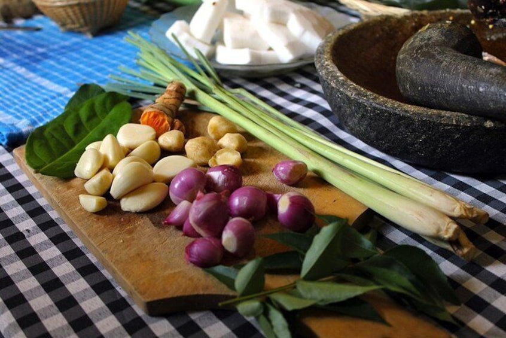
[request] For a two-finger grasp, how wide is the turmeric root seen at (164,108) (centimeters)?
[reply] I'd estimate 2.4 cm.
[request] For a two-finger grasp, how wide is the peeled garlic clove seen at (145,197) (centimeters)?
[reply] I'd estimate 1.6 cm.
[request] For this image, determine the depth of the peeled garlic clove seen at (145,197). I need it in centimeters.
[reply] About 57.2 cm.
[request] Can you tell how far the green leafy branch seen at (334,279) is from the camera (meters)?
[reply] Roughly 0.509 m from the viewpoint.
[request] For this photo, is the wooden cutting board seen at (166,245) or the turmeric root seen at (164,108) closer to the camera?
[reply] Should be the wooden cutting board.
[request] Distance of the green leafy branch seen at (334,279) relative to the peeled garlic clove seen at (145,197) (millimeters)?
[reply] About 140 mm apart.
